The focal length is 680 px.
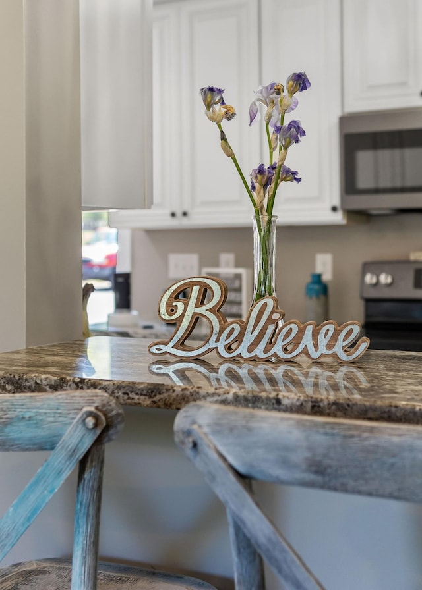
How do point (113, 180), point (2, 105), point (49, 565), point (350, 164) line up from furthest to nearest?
point (350, 164), point (113, 180), point (2, 105), point (49, 565)

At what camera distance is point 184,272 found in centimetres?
346

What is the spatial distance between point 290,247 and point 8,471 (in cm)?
222

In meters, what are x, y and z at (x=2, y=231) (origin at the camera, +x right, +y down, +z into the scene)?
(-0.39, -0.12, 1.25)

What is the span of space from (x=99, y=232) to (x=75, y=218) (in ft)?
8.58

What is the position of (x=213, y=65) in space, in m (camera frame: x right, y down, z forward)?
(0.01, -1.02, 3.00)

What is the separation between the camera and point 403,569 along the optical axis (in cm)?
88

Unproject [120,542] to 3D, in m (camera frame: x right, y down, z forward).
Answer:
(-0.15, 0.40, 1.09)

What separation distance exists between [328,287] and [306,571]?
8.72ft

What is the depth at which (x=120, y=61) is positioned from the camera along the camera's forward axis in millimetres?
1520

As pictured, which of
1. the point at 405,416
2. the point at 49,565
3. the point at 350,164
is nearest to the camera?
the point at 405,416

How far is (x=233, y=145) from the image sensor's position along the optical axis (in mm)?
2986

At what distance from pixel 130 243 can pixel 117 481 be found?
2.55 meters

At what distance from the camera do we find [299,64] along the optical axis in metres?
2.83

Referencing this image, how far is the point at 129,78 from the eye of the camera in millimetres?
1551

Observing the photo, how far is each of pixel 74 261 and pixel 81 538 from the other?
2.52 feet

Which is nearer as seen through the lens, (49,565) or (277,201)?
(49,565)

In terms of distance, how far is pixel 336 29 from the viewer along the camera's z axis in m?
2.75

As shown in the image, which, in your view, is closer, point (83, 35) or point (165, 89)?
point (83, 35)

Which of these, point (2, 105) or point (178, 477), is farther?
point (2, 105)

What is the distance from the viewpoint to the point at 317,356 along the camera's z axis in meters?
1.01

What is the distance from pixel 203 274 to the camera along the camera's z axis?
3342 mm

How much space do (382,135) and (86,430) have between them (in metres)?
2.24
